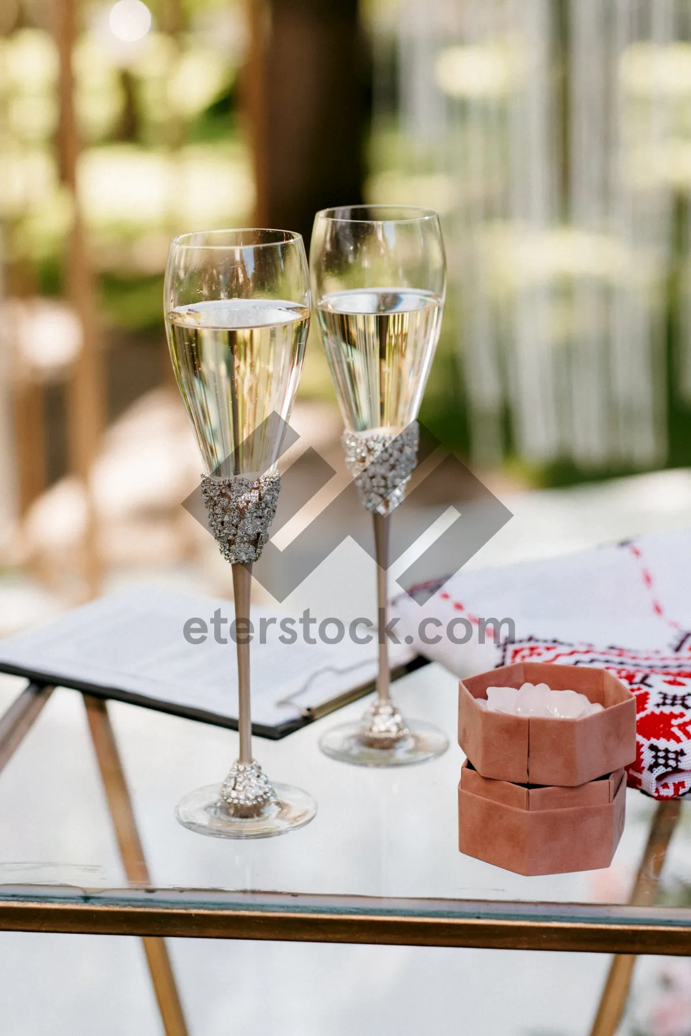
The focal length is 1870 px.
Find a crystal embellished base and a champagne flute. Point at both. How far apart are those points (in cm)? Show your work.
Crystal embellished base: pixel (237, 825), depth ~ 82.8 cm
Champagne flute: pixel (238, 453), depth ~ 78.2 cm
Offset across the image ~ 16.4 cm
Depth offset = 82.8 - 78.2 = 4.6 cm
Straight-line distance = sqrt(offset across the image**2 + depth offset**2) = sqrt(16.4**2 + 4.6**2) = 17.0 cm
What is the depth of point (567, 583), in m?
0.984
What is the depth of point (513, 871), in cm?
77.1
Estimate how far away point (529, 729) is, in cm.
75.1
